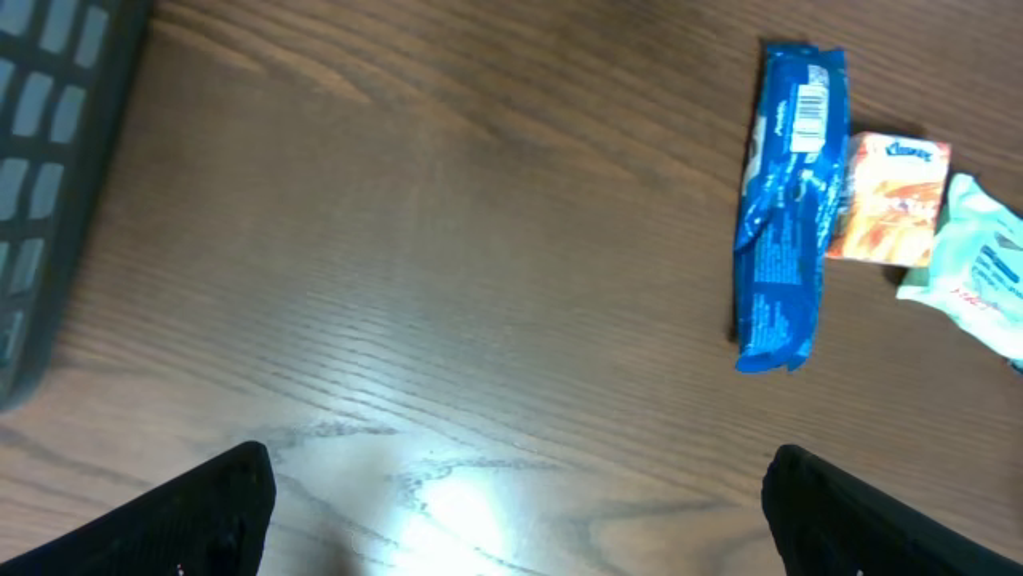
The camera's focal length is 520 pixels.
Operator: How wide is the orange pack at (887, 199) from the gripper's point of view? [inches]
Robot: 2.1
Operator: How far is it from the orange pack at (887, 199) over to the mint-green pack at (983, 272)? [inches]
Robot: 3.0
Operator: Please report the distance between the lens and the blue packet at (782, 216). [inches]
Robot: 11.9
